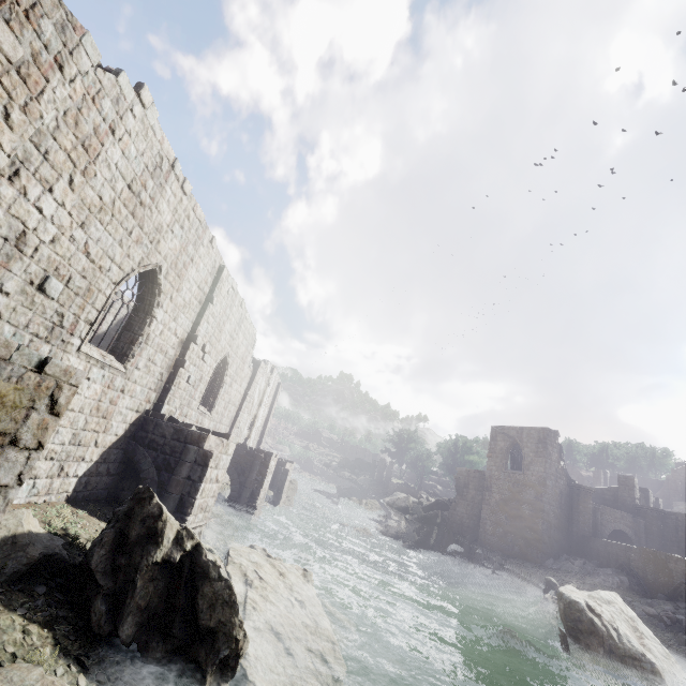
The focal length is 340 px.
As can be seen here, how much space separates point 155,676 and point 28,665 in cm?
205

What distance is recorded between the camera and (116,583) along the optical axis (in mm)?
6250

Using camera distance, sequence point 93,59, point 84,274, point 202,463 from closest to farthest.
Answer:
1. point 93,59
2. point 84,274
3. point 202,463

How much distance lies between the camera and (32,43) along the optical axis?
5473mm

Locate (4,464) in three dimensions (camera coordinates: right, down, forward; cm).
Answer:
(-446, 160, 452)

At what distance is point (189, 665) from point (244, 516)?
14.5m

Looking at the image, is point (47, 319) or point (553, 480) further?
point (553, 480)

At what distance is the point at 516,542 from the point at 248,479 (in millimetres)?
24330

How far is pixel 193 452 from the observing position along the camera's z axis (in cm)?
1146

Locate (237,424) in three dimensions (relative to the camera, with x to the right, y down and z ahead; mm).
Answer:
(-6993, 5431, 22719)

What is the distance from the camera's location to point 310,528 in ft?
81.9

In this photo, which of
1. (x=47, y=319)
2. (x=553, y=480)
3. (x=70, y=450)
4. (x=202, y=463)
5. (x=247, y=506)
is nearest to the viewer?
(x=47, y=319)

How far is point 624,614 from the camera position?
1538 centimetres

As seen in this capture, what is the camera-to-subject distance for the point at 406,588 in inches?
781

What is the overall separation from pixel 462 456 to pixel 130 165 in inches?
2784

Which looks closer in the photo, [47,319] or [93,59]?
[93,59]

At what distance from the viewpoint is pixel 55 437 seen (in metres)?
8.52

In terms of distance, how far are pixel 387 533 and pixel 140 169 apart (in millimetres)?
34514

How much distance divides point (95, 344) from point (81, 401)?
15759 mm

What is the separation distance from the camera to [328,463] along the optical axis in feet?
246

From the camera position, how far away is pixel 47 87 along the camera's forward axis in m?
5.88

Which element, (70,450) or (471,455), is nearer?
(70,450)

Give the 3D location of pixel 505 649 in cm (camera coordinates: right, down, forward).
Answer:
(631, 1188, 1332)
